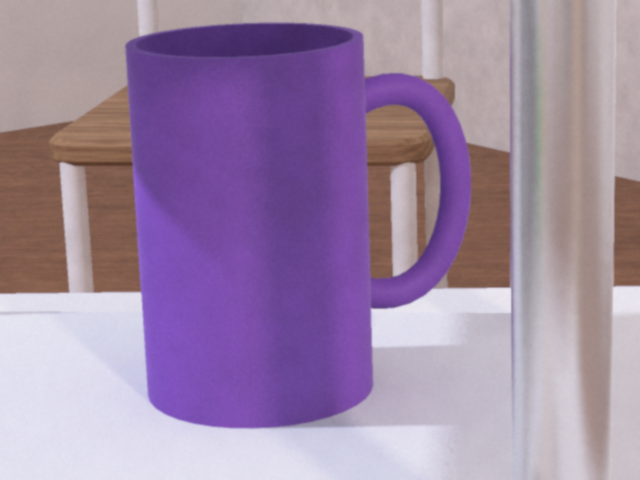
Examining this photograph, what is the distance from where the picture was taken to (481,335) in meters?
0.587

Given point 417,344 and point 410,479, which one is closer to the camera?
point 410,479

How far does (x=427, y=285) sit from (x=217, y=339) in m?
0.080

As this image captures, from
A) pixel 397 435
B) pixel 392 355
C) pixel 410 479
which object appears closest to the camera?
pixel 410 479

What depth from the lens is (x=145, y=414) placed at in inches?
20.65

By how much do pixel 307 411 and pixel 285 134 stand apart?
0.279 feet

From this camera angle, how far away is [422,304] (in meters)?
0.680

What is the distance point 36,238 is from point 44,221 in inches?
5.21

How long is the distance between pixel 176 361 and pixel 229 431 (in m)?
0.027

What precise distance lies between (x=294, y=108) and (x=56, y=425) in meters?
0.122

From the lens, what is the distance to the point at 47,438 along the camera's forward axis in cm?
50.8

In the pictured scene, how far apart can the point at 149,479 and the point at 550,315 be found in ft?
0.523

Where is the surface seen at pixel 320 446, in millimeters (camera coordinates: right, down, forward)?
(0, 60, 494)

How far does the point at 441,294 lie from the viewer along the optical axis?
2.270 feet

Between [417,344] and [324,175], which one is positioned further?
[417,344]

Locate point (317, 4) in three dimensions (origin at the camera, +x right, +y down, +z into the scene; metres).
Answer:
(-0.006, -0.610, 4.425)

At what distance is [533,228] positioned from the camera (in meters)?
0.356

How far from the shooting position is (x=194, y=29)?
54.3 cm

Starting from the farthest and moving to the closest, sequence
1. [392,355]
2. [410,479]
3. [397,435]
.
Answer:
1. [392,355]
2. [397,435]
3. [410,479]

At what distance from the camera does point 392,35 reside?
4195mm

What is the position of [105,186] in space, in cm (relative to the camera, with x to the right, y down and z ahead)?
(-46.8, -11.7, 373.0)

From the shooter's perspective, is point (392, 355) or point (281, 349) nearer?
point (281, 349)

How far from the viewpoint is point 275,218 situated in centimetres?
49.4
